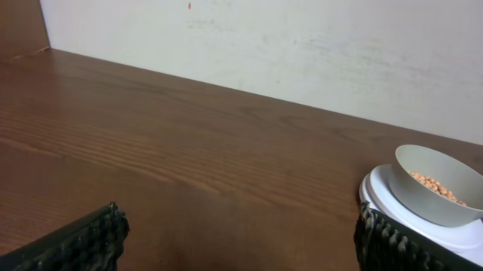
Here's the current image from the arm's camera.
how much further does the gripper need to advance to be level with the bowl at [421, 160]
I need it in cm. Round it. 23 cm
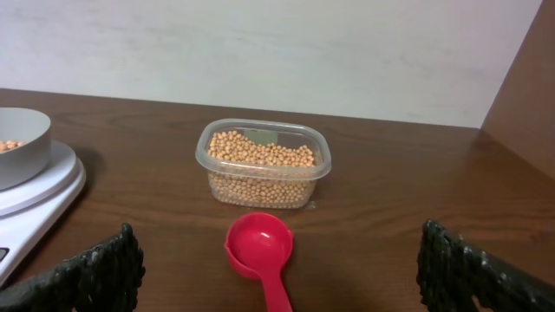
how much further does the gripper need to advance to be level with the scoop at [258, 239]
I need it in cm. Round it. 15 cm
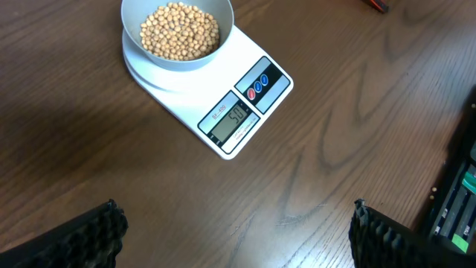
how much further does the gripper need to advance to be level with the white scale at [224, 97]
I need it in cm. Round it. 23 cm
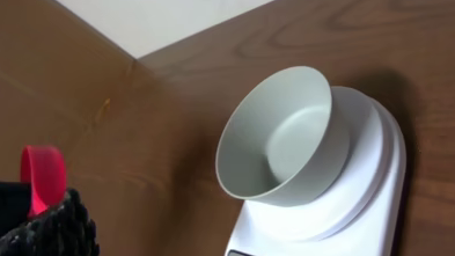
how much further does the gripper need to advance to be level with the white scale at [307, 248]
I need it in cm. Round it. 14 cm
